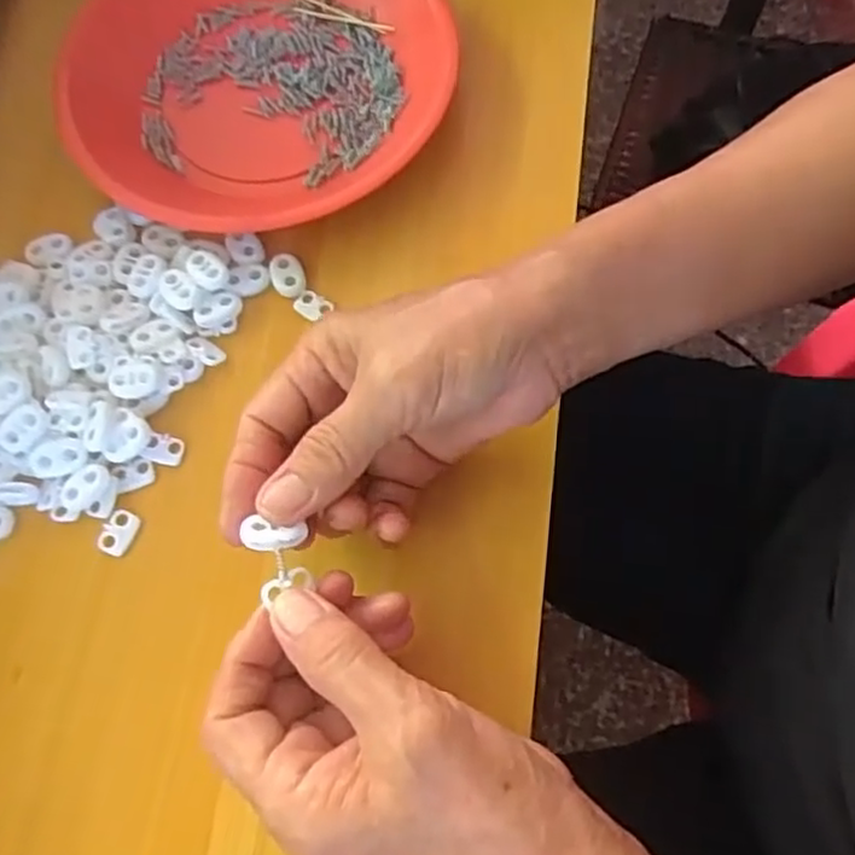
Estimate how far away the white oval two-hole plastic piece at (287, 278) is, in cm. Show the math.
Endpoints: (288, 253), (288, 298)
Real span: about 2.1 cm
Span in the image = 298 - 253 = 45 px
Focal length: about 780 px
Depth = focal length * real span / span in the image = 780 * 2.1 / 45 = 36.4 cm
